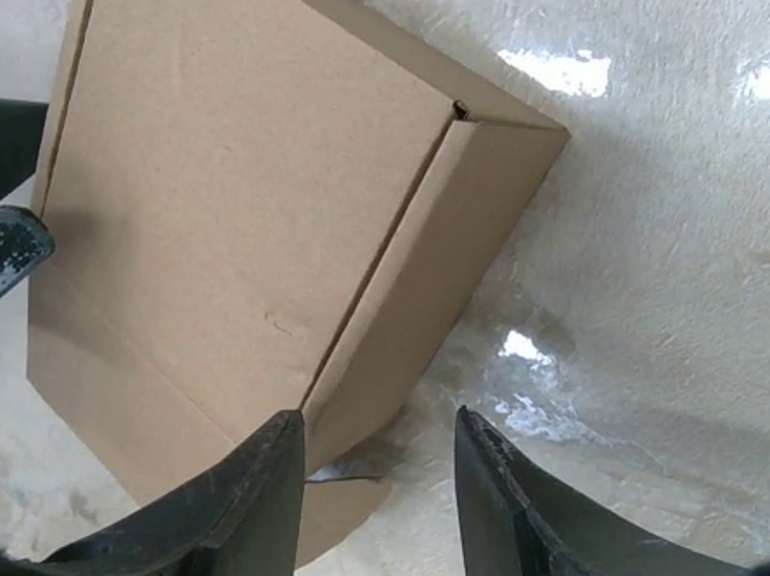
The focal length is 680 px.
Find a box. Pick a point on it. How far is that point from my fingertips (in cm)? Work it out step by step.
Where the fingertips would meet: at (375, 424), depth ≈ 14.9 cm
Box: at (282, 192), depth ≈ 14.8 cm
Forward = object depth − fingertip depth = 14.8 − 14.9 = -0.1 cm
Right of the fingertips ≈ -2.0 cm
Down from the fingertips ≈ -5.1 cm
Total distance = √(forward² + right² + down²) = √((-0.1)² + (-2.0)² + (-5.1)²) = 5.5 cm
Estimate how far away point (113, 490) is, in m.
0.314
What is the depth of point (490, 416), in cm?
20.0
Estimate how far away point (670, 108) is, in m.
0.158
